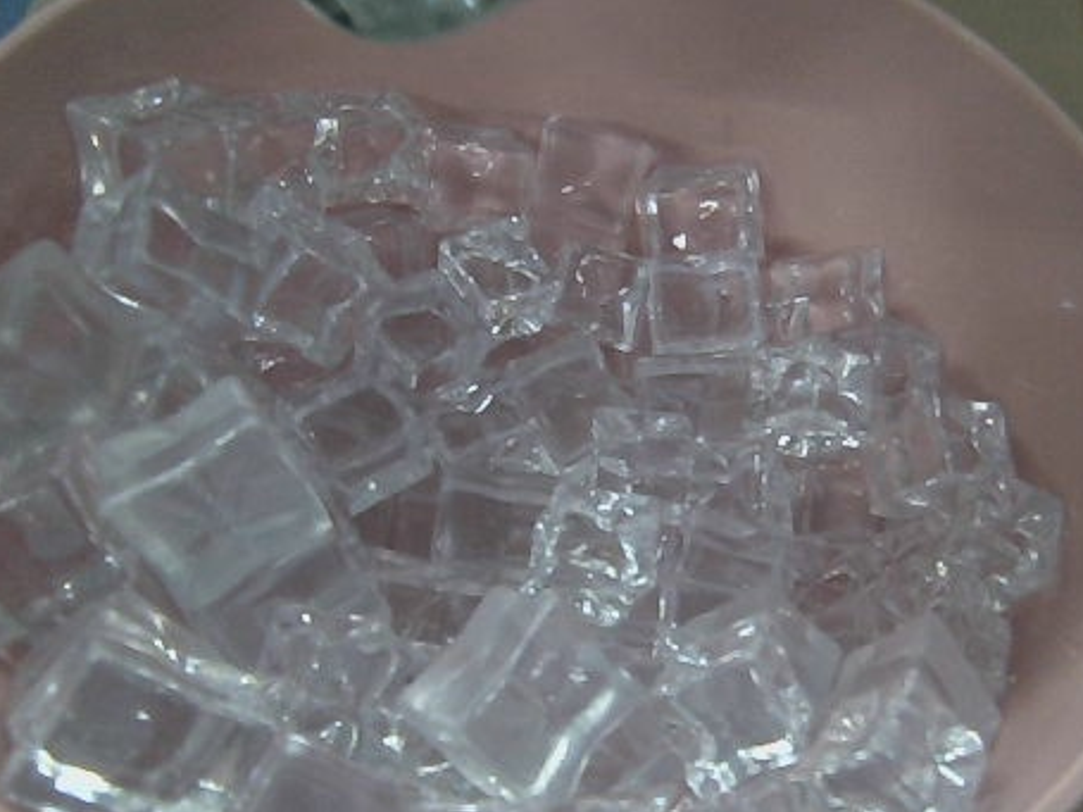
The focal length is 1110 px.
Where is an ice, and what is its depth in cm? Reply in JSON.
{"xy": [141, 732], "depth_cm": 14.1}
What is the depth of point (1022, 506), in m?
0.201
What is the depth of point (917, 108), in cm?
22.0
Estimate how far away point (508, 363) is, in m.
0.219
